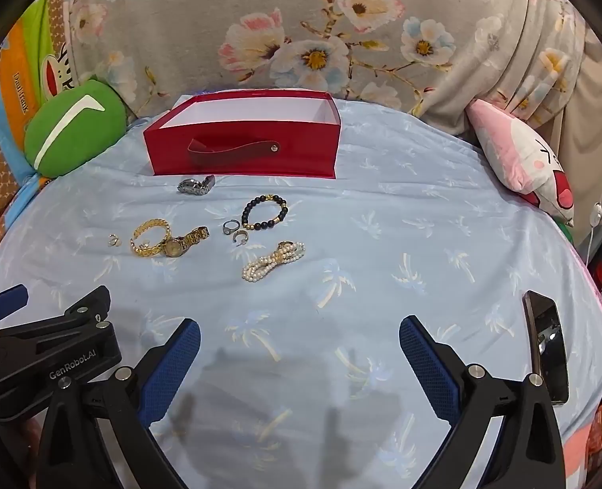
(1) Estimate how far from the lens pixel (424, 341) is. (in centimetres) Answer in JSON.
Solution: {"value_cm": 8.6}
(2) Measure pixel (377, 330) to pixel (108, 195), straight line. (in centimetres) Answer in JSON.
Solution: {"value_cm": 46.6}
(3) Between pixel (424, 341) and pixel (408, 85), what's the distance (centimetres)? Answer in JSON.
Solution: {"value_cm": 74.1}
(4) please estimate depth for pixel (259, 307)
(in centimetres) Answer in JSON.
Solution: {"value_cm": 21.5}
(5) How far apart, point to point, are pixel (259, 307) and pixel (387, 169) (centimetres)? Answer in JSON.
Solution: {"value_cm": 35.2}
(6) quick q: pixel (164, 212) under 70 cm from the cam? Answer in JSON.
Solution: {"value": true}
